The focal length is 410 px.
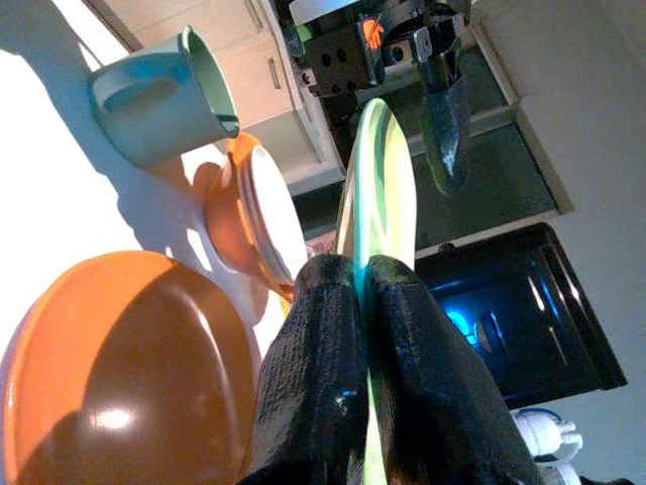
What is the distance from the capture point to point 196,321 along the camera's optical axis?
30.8cm

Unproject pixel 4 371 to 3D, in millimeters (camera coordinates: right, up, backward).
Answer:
(-124, -52, -158)

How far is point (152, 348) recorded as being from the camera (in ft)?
0.817

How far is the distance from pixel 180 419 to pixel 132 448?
0.043 m

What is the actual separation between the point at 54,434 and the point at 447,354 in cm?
17.8

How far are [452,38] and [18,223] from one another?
223 mm

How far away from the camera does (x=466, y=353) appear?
0.064m

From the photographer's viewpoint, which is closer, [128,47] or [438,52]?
[438,52]

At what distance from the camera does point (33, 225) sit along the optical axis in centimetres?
19.8

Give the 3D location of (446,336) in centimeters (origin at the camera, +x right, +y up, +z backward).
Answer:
(2.0, -1.6, -6.5)

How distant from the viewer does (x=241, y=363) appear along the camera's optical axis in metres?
0.340

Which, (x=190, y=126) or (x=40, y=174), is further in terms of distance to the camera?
(x=190, y=126)

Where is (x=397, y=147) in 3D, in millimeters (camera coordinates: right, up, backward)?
(34, 42, -189)

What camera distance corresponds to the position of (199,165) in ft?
1.399

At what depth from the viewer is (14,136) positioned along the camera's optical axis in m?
0.211

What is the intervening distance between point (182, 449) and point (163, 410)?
0.086ft

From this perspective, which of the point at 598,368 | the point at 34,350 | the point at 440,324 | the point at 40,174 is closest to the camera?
the point at 440,324

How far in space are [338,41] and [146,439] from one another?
0.730ft

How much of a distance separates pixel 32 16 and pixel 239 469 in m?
0.327

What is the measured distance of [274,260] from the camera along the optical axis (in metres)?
0.375

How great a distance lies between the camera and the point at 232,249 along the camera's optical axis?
0.386 metres

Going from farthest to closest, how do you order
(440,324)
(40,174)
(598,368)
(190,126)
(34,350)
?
1. (598,368)
2. (190,126)
3. (40,174)
4. (34,350)
5. (440,324)

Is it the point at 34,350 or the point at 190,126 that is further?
the point at 190,126
